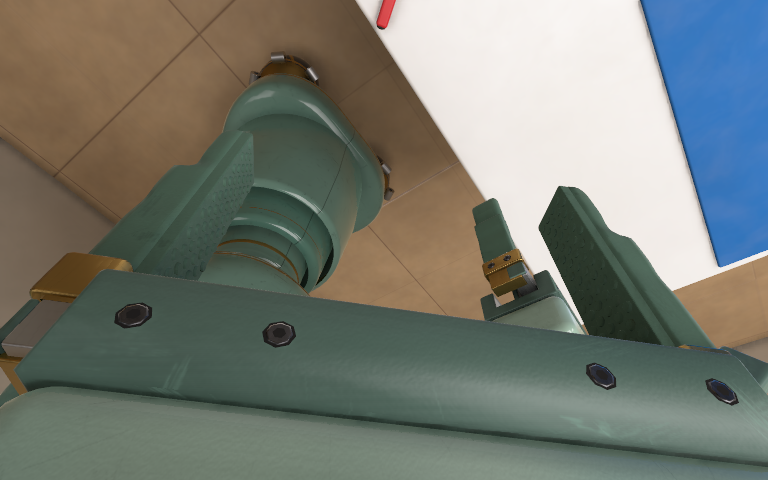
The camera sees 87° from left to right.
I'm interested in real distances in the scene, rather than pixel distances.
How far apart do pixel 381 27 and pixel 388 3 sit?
23mm

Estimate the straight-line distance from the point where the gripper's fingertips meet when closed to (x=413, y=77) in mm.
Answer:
339

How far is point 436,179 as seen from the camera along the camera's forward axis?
4.372 feet

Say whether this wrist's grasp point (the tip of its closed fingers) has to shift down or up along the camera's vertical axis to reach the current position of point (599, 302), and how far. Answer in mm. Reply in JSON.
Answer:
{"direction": "down", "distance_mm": 39}

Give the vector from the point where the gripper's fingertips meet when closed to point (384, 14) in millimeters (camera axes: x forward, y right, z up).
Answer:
(254, -7, 205)

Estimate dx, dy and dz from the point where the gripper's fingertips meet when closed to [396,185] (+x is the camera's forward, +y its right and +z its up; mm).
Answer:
(1199, 34, 161)

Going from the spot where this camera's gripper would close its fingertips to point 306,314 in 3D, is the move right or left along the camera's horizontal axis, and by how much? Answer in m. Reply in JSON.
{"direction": "left", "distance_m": 0.020}

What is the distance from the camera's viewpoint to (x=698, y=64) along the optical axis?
1.404 ft

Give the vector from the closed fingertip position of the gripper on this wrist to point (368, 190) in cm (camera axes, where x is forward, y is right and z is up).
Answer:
(91.5, -4.9, 10.9)

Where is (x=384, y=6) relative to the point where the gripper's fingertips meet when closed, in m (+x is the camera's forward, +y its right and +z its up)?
(0.250, -0.007, 0.210)

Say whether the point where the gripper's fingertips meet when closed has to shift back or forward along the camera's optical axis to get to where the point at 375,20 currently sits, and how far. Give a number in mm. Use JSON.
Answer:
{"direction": "forward", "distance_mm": 266}

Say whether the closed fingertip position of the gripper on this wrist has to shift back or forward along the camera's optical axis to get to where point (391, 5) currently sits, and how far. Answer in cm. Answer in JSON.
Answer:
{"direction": "forward", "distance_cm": 24.9}

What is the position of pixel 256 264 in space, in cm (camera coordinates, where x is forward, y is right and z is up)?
(57.3, -18.0, -3.5)

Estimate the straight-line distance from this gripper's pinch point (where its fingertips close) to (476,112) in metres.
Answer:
0.359

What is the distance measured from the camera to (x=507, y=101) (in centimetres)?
46.3

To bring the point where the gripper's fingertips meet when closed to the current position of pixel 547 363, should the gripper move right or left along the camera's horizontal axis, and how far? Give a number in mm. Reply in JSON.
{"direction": "right", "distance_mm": 18}

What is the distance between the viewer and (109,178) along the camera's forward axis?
136.4 cm

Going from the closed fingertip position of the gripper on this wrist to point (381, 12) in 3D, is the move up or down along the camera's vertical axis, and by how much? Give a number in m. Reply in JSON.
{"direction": "up", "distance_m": 0.206}
